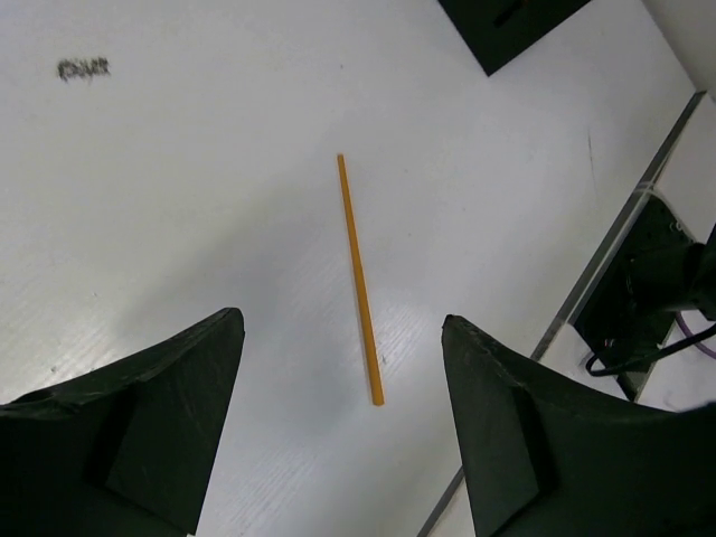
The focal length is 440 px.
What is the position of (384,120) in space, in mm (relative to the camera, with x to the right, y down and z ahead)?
(21, -122, 352)

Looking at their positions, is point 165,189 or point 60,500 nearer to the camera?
point 60,500

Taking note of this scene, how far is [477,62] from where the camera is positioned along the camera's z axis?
1.316 ft

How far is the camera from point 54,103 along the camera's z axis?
25.8 centimetres

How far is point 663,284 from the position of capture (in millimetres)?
401

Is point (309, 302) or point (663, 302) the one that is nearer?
point (309, 302)

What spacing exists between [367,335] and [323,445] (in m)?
0.083

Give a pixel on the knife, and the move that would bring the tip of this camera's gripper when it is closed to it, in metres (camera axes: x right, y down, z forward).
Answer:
(359, 280), offset (0.007, -0.011, 0.177)

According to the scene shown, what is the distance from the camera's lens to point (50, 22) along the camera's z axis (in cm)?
26.2

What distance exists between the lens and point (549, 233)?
41.5 centimetres

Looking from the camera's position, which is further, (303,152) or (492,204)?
(492,204)

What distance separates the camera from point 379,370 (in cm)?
32.5

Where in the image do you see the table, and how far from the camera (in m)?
(168, 168), 0.281 m

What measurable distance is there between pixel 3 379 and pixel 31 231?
8.2 centimetres

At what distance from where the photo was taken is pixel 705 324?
50.6 cm

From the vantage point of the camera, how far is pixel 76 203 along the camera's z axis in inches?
10.11

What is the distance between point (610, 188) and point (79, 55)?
0.480 m

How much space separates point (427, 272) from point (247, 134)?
0.170m

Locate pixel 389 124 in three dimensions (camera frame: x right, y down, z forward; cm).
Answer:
(2.6, -11.9, 35.4)
